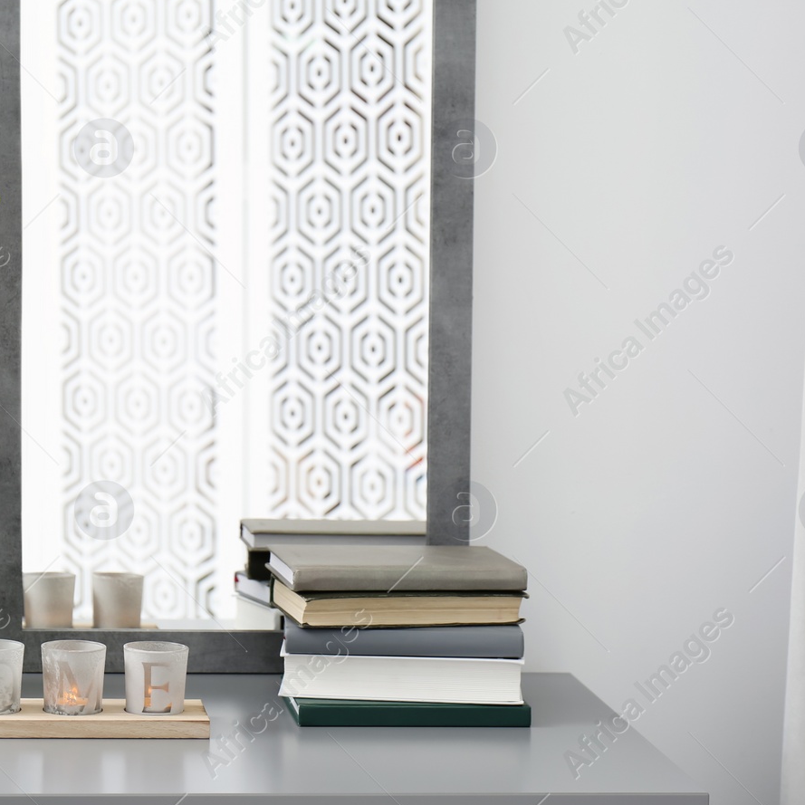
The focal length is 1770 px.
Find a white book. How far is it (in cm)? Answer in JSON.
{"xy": [406, 679], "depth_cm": 151.7}
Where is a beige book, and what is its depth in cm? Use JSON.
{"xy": [397, 608], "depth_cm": 151.7}
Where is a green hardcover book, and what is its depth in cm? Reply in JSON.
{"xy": [401, 713], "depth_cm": 150.4}
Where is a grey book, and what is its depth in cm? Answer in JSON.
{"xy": [397, 569], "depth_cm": 152.4}
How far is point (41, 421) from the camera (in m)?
1.696
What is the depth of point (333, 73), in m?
1.710
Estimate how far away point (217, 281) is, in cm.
170.3
